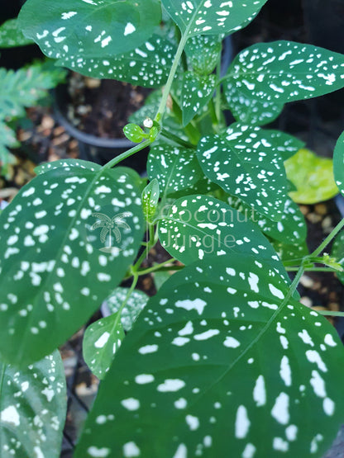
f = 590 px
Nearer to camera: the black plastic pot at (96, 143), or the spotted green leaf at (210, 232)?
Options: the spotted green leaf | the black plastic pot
the spotted green leaf
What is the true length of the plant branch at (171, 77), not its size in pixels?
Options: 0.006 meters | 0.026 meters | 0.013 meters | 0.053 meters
0.053 meters
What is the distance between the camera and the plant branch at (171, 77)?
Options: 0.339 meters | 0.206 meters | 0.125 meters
0.339 meters
